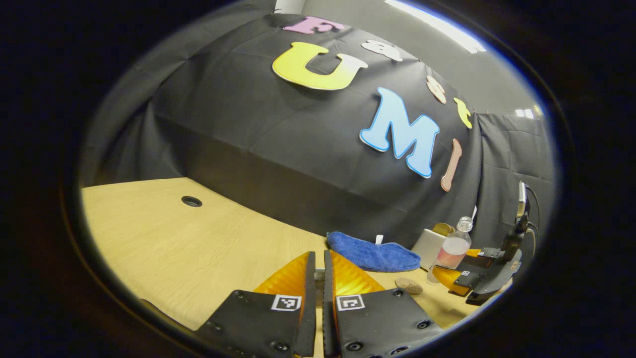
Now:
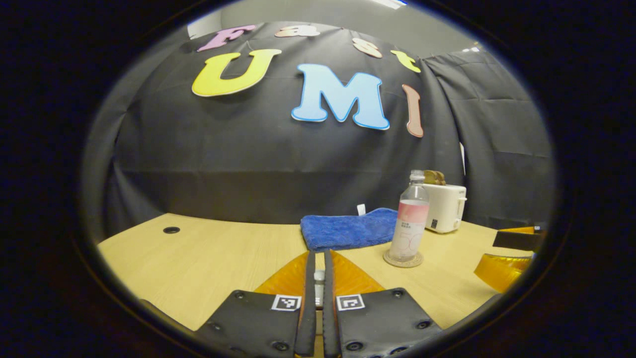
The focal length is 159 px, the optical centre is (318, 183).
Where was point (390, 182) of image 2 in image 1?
[409, 224]
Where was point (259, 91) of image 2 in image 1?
[336, 97]
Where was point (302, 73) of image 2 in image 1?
[379, 97]
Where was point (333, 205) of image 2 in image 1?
[359, 228]
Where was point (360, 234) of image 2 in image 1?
[380, 261]
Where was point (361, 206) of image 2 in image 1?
[380, 236]
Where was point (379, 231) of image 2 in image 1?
[394, 262]
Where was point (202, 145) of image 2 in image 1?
[262, 127]
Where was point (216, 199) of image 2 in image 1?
[252, 185]
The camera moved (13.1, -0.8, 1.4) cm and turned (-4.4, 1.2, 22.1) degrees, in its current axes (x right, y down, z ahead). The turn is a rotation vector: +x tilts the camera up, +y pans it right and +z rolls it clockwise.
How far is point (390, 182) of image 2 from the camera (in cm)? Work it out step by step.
Match in image 1: (409, 224)
Lens distortion: too large to triangulate
Estimated depth: about 57.9 cm
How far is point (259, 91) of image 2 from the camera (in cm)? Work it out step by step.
Match in image 1: (336, 97)
Lens distortion: too large to triangulate
Estimated depth: about 43.8 cm
